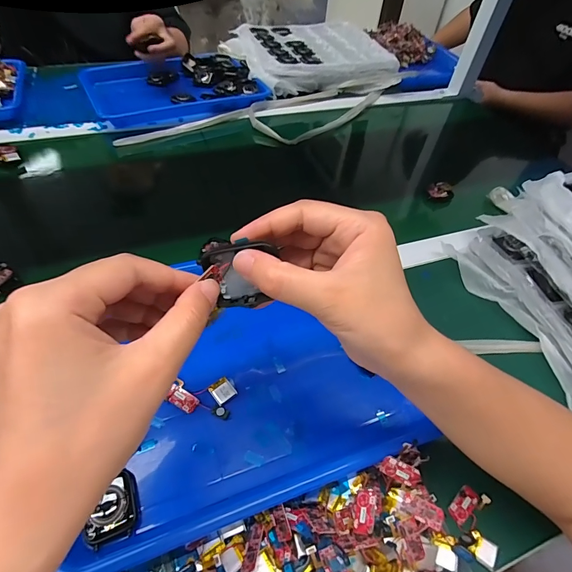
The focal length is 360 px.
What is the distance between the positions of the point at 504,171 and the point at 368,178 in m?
0.677

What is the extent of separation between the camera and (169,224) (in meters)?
1.233

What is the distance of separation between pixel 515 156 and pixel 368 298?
45.83 inches

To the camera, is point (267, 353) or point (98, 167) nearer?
point (267, 353)

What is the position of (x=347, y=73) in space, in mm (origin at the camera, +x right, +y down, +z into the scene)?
(129, -445, 753)

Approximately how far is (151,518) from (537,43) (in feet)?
3.906

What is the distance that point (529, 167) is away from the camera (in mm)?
1086

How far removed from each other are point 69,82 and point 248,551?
0.898 metres

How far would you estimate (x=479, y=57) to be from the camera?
2.455ft

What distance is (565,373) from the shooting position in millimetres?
374

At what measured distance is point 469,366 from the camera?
0.690 ft

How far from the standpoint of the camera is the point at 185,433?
11.94 inches

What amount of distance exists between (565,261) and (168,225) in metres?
1.113

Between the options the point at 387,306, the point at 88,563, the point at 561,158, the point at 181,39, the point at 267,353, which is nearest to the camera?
the point at 387,306

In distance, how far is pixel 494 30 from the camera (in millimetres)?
716

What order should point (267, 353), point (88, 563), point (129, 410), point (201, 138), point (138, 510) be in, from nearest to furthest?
point (129, 410)
point (88, 563)
point (138, 510)
point (267, 353)
point (201, 138)

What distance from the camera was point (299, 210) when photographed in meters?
0.198

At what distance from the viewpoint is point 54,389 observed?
125 mm

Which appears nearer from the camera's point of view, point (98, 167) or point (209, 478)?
point (209, 478)

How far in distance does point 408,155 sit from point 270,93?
62.0cm

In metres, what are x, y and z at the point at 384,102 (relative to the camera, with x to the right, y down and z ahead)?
(0.209, -0.388, 0.760)

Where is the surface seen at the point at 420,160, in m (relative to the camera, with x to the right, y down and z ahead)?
(0.353, -0.328, 0.944)

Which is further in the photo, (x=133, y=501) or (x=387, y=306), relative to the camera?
(x=133, y=501)
